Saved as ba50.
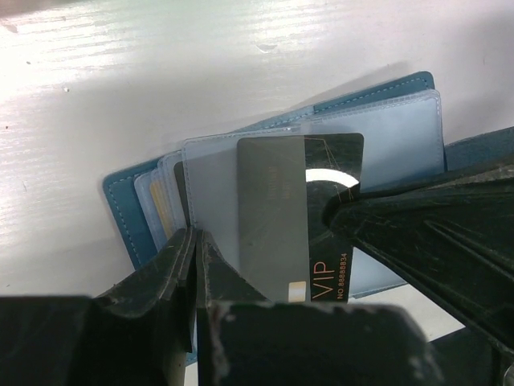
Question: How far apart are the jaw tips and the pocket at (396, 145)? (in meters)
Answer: Around 0.103 meters

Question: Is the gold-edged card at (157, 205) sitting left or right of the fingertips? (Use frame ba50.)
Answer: Left

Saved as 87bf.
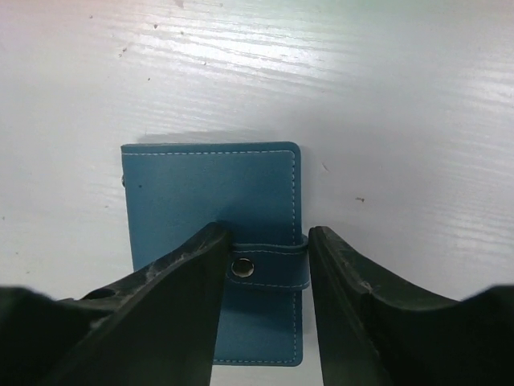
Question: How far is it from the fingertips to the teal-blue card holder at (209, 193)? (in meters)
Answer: Around 0.031 meters

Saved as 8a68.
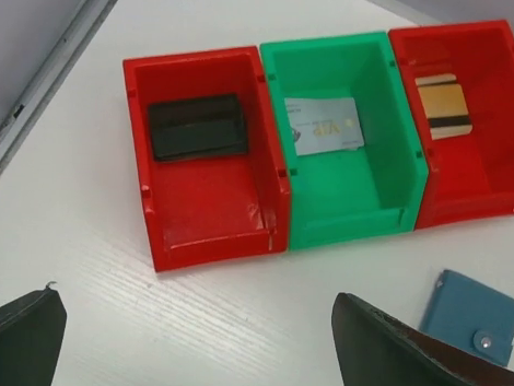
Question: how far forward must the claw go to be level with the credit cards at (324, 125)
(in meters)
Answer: Around 0.322 meters

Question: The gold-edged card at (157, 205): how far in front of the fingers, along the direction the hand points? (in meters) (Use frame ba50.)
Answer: Around 0.009 meters

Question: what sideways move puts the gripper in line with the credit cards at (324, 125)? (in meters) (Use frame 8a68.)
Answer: Right by 0.117 meters

